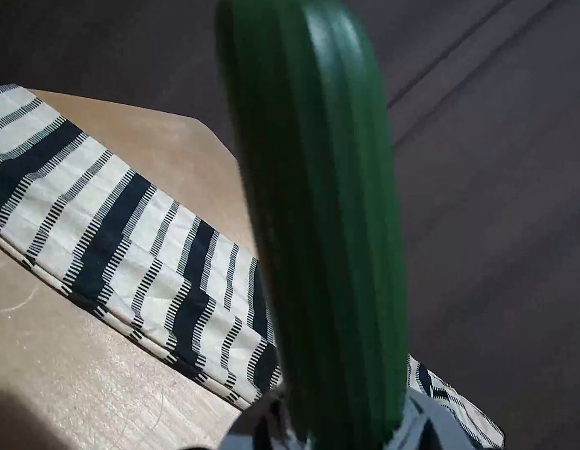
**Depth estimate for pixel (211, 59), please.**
1.076 meters

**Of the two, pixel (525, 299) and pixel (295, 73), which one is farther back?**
pixel (525, 299)

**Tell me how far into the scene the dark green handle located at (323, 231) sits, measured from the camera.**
0.071 meters

